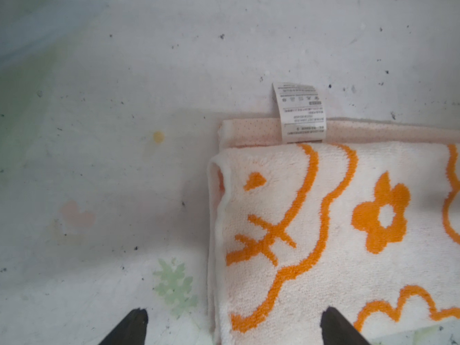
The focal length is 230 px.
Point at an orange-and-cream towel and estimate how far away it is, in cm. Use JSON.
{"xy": [358, 228], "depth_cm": 15.0}
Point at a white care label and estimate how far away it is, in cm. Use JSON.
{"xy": [299, 99], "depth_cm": 14.7}
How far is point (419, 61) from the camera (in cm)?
18.0
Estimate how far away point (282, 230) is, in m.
0.135
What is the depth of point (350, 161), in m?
0.142
